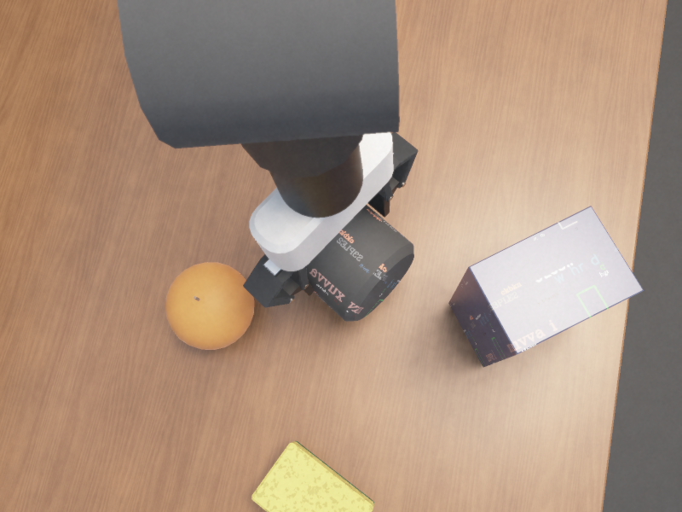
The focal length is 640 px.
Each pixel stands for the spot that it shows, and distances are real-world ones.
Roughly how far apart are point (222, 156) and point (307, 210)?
29.5 cm

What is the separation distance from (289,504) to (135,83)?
41.2 centimetres

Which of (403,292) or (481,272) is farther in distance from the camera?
(403,292)

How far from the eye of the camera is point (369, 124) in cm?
24.3

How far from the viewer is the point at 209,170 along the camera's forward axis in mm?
640

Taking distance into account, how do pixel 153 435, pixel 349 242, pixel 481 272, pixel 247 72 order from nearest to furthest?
1. pixel 247 72
2. pixel 481 272
3. pixel 349 242
4. pixel 153 435

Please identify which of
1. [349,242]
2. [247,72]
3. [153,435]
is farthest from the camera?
[153,435]

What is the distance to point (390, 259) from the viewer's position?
1.602 ft

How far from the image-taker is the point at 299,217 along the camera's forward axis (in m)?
0.389

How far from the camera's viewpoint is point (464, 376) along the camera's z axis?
1.888 feet

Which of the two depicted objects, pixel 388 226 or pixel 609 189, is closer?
pixel 388 226

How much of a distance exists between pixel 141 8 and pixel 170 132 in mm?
46

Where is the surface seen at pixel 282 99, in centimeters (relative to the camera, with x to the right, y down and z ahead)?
(-2.1, -5.6, 22.9)

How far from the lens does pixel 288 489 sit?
0.540 m

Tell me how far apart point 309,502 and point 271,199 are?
28.0 cm

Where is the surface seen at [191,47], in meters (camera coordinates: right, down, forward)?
(-0.051, -0.071, 0.218)

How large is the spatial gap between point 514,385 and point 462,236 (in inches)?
5.63

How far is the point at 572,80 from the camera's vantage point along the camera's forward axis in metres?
0.629

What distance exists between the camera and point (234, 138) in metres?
0.255

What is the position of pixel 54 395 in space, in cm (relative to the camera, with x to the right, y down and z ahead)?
(-26.9, 13.1, 60.2)

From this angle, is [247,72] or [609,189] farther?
[609,189]

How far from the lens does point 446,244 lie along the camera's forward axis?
60.3 centimetres

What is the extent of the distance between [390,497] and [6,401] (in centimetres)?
36.9
